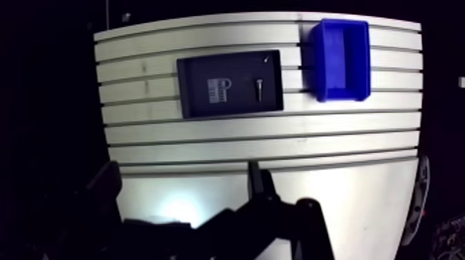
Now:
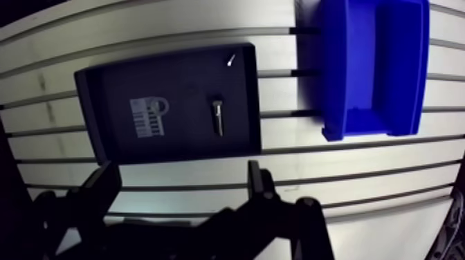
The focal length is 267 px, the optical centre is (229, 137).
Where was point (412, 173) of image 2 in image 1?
[381, 134]
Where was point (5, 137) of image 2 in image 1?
[99, 107]
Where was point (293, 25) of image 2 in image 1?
[298, 41]
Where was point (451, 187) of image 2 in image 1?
[416, 150]
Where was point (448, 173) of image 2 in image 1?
[412, 138]
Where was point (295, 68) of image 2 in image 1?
[300, 65]
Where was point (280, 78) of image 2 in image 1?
[292, 70]
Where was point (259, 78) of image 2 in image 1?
[281, 69]
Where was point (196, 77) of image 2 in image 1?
[247, 67]
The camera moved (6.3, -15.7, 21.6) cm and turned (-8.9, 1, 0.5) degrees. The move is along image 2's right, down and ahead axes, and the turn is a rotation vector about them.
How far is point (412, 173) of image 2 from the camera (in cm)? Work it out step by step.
In image 1: (381, 134)
Lens distortion: too large to triangulate
Estimated depth ≈ 35.2 cm
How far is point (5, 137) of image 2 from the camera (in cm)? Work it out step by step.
In image 1: (99, 107)
Lens distortion: too large to triangulate
Estimated depth ≈ 34.4 cm
